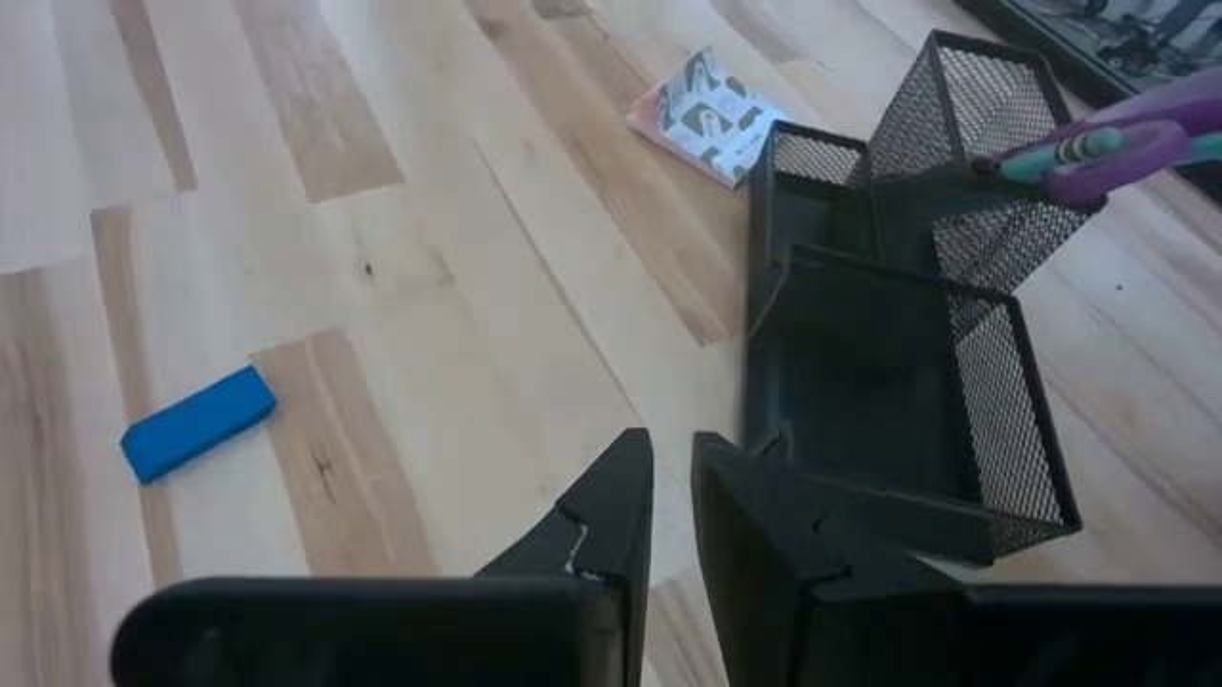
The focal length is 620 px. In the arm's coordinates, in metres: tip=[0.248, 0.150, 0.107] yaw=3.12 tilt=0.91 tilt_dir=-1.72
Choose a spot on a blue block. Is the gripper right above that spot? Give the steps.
Blue block: pixel (197, 420)
Spot straight below the gripper: (583, 586)
Gap right in the image ≈ -0.144 m
Gap up in the image ≈ 0.051 m
Image right, in the arm's axes = (cos(yaw), sin(yaw)) = (cos(3.12), sin(3.12)) = (-1.000, 0.022)
Image up, in the arm's axes = (-sin(yaw), cos(yaw)) = (-0.022, -1.000)
Move = gap right × image right + gap up × image up = -0.144 × (-1.000, 0.022) + 0.051 × (-0.022, -1.000) = (0.143, -0.054) m
Goal = tip + move = (0.248, 0.150) + (0.143, -0.054) = (0.391, 0.096) m
Length of the move = √(0.143² + (-0.054)²) = 0.153 m
Lined up (within 0.02 m)? 0.153 ≥ 0.02, so no
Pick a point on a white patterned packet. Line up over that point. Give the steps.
White patterned packet: pixel (707, 115)
Spot straight below the gripper: (583, 586)
Gap right in the image ≈ 0.065 m
Gap up in the image ≈ 0.265 m
Image right, in the arm's axes = (cos(yaw), sin(yaw)) = (cos(3.12), sin(3.12)) = (-1.000, 0.022)
Image up, in the arm's axes = (-sin(yaw), cos(yaw)) = (-0.022, -1.000)
Move = gap right × image right + gap up × image up = 0.065 × (-1.000, 0.022) + 0.265 × (-0.022, -1.000) = (-0.071, -0.264) m
Goal = tip + move = (0.248, 0.150) + (-0.071, -0.264) = (0.177, -0.114) m
Length of the move = √((-0.071)² + (-0.264)²) = 0.273 m
Lined up before the move (within 0.02 m)? 0.273 ≥ 0.02, so no
